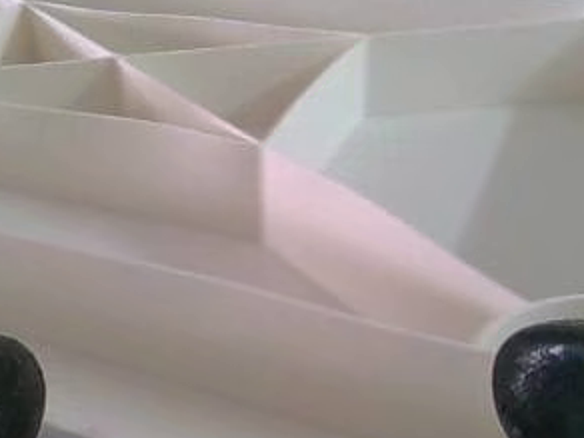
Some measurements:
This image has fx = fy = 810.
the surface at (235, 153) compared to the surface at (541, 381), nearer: The surface at (541, 381)
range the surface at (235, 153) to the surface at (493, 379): 9.9 cm
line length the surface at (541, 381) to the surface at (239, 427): 5.9 cm
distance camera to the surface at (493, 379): 10.4 cm
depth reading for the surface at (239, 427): 13.5 cm
